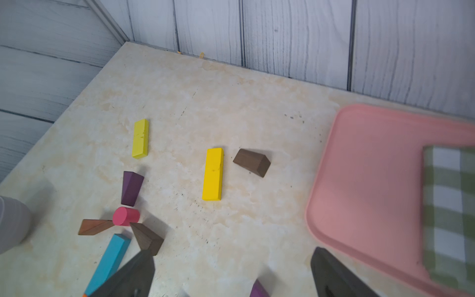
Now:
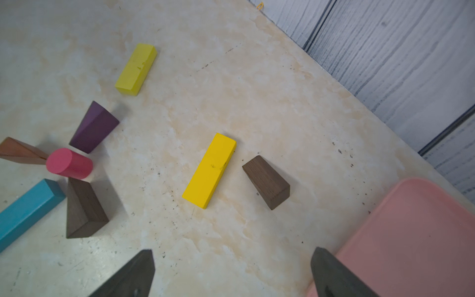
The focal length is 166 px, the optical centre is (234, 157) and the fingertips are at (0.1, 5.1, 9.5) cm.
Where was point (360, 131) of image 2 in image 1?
[300, 98]
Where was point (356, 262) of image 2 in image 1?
[330, 180]
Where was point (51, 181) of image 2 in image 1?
[118, 233]
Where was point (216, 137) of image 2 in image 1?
[208, 152]
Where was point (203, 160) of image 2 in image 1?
[206, 170]
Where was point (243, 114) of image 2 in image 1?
[219, 129]
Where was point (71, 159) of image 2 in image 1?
[126, 211]
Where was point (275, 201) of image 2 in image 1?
[262, 170]
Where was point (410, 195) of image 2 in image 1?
[348, 119]
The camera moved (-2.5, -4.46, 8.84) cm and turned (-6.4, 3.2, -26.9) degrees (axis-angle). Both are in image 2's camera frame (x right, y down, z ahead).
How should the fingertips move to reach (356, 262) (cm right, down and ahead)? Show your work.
Match in image 1: (330, 180)
Lens distortion: small, but non-square pixels can throw off triangulation
Depth by eye ≈ 18.4 cm
Right of the camera ≈ 13.6 cm
Down from the camera ≈ 10.8 cm
Offset = (right, down, depth) − fingertips = (13.6, 10.8, 18.4) − (0.1, 5.1, 9.5) = (13.5, 5.7, 8.9) cm
Would closing now pinch that exact spot? no
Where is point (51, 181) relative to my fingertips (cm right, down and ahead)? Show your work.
Match in image 1: (118, 233)
Lens distortion: small, but non-square pixels can throw off triangulation
Depth by eye ≈ 21.6 cm
Right of the camera ≈ -23.8 cm
Down from the camera ≈ 2.8 cm
Offset = (right, down, depth) − fingertips = (-23.8, 2.8, 21.6) − (0.1, 5.1, 9.5) = (-23.9, -2.3, 12.1) cm
Would closing now pinch that exact spot? no
